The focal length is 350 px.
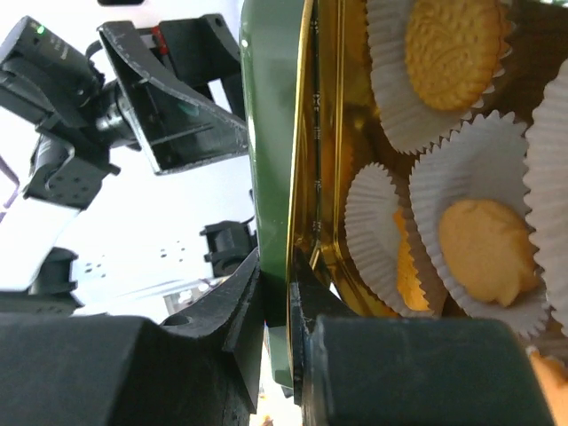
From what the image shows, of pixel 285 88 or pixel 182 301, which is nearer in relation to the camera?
pixel 285 88

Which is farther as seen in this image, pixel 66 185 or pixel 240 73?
pixel 66 185

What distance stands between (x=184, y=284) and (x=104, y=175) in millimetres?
258

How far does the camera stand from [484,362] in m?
0.030

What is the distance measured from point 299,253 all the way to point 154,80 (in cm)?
15.9

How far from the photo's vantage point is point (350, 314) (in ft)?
0.262

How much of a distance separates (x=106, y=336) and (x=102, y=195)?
0.832 meters

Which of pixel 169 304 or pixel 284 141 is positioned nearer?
pixel 284 141

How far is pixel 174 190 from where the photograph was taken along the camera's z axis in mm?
807

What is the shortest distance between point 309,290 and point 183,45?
0.250 metres

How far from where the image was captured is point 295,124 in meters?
0.094

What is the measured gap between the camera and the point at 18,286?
44.0 centimetres

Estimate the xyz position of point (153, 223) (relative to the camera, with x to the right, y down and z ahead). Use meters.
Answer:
(-0.329, 0.028, 0.831)

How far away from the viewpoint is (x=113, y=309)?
1.783 feet

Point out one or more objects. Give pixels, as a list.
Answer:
- gold-lined tin (327, 134)

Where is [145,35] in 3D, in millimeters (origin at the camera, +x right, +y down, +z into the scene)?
(-105, -127, 250)

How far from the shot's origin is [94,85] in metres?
0.292

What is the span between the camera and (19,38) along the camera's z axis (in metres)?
0.245
